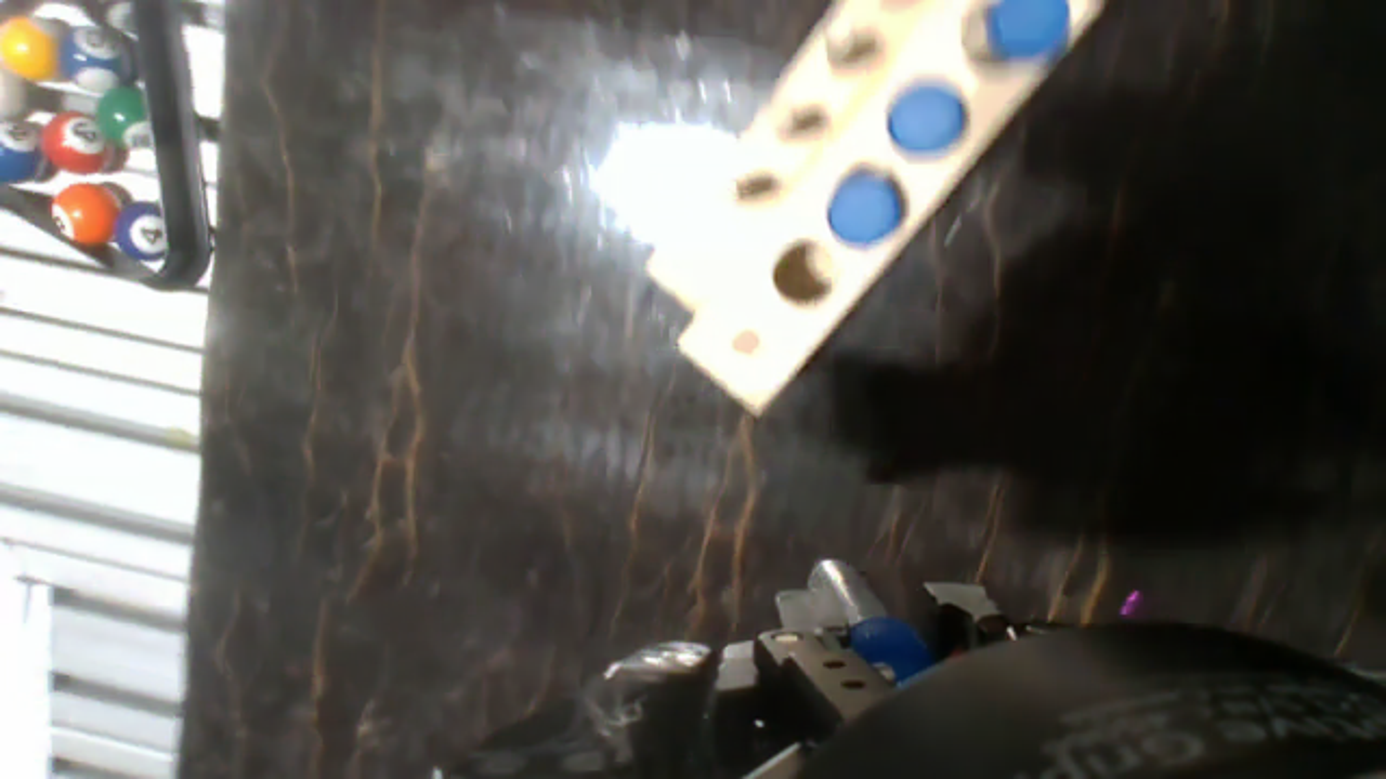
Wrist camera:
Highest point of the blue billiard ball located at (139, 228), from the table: 0.016m
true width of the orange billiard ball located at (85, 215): 0.024m
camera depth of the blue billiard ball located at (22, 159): 0.403m
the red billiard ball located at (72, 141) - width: 0.027m
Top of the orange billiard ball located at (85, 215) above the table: 0.019m
